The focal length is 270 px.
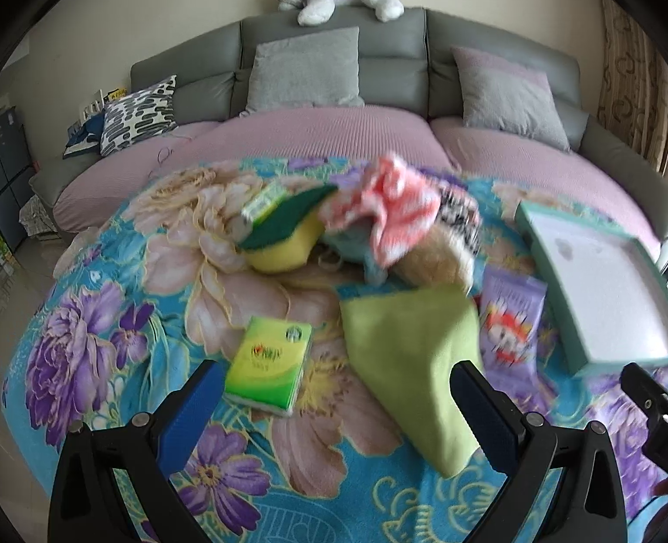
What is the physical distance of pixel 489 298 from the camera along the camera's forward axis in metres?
0.183

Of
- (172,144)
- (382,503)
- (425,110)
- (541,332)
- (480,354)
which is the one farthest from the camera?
(425,110)

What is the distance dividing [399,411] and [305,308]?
0.113 meters

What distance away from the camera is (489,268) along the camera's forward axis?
0.209 meters

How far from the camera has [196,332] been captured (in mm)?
205

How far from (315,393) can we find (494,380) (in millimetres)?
124

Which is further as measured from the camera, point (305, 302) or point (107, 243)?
point (107, 243)

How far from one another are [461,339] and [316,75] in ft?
2.924

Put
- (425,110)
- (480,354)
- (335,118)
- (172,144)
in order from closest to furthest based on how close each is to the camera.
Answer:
(480,354) < (335,118) < (172,144) < (425,110)

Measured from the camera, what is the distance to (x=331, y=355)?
19.0cm

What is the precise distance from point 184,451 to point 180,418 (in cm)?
1.2

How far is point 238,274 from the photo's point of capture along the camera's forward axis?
9.87 inches

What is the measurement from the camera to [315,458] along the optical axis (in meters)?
0.135

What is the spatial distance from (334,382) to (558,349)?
203 mm

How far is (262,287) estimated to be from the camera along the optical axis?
0.781ft

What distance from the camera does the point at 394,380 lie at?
0.153m

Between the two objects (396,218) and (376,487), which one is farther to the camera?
(396,218)

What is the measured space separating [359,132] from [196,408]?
0.595 m

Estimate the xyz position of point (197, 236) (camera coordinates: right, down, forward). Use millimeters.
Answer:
(-161, -43, 287)

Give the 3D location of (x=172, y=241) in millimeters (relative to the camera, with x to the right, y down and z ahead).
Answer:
(-197, -39, 284)

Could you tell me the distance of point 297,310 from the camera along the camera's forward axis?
0.218 m

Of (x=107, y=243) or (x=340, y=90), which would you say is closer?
(x=107, y=243)

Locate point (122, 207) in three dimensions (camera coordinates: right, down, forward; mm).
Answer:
(-399, -129, 378)
